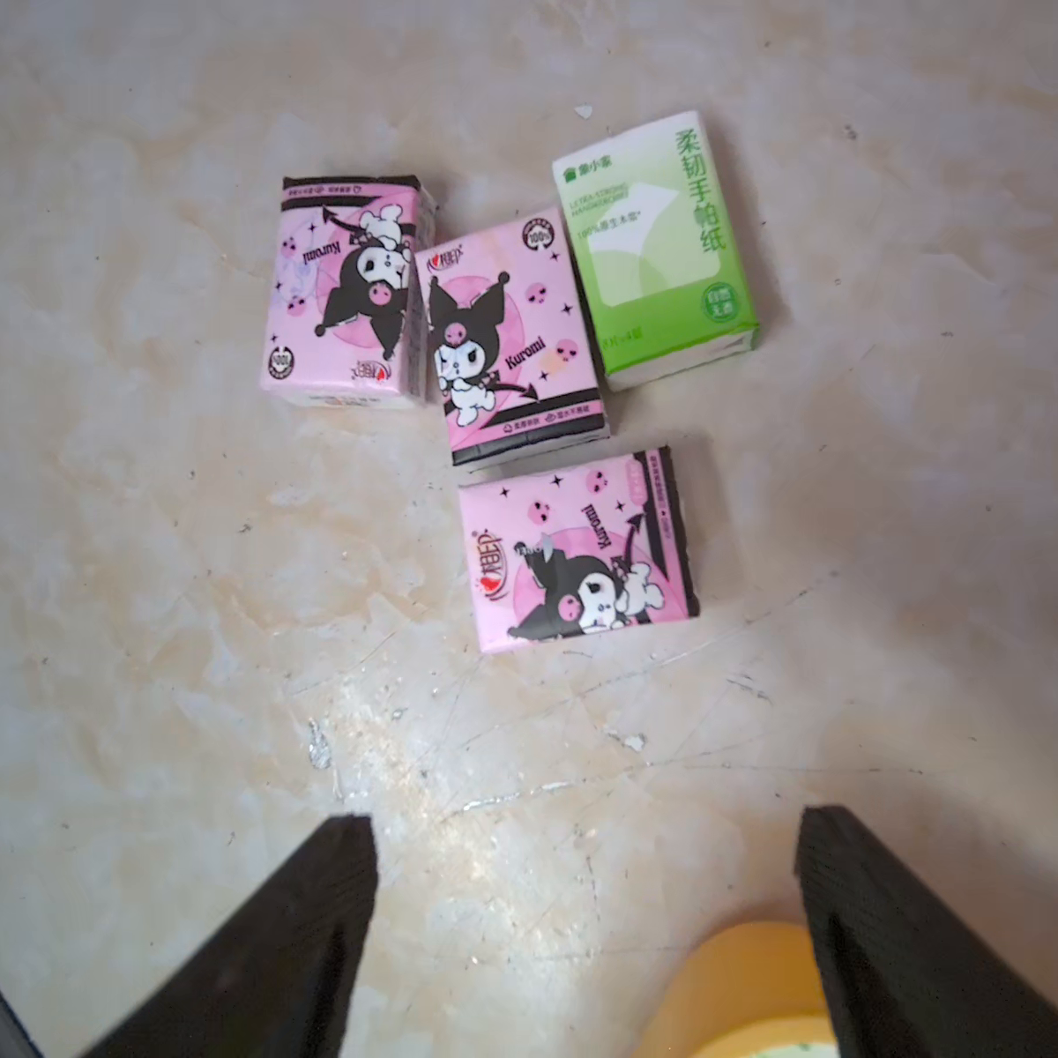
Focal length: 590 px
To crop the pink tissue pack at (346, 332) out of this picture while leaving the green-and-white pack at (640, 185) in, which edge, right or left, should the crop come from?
left
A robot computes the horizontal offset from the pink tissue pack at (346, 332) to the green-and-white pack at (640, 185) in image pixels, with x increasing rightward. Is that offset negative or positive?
positive
